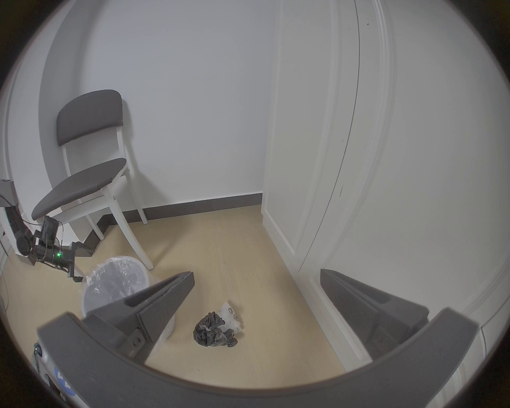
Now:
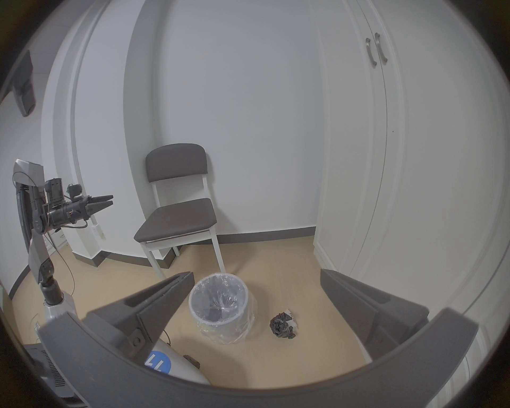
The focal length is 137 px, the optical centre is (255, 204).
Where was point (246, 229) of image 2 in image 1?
[178, 199]
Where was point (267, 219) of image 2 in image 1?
[203, 184]
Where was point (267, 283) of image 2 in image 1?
[201, 266]
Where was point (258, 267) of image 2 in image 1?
[191, 246]
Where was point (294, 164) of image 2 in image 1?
[236, 112]
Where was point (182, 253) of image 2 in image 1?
[107, 235]
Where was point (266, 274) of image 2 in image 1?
[200, 254]
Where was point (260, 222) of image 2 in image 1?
[195, 189]
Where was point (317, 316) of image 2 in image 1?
[269, 308]
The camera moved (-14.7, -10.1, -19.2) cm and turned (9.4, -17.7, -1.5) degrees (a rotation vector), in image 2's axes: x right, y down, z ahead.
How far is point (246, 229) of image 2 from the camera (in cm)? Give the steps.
Match in image 1: (178, 199)
Lens distortion: too large to triangulate
Depth ≈ 108.3 cm
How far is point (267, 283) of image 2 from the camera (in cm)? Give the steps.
Match in image 1: (201, 266)
Lens distortion: too large to triangulate
Depth ≈ 74.5 cm
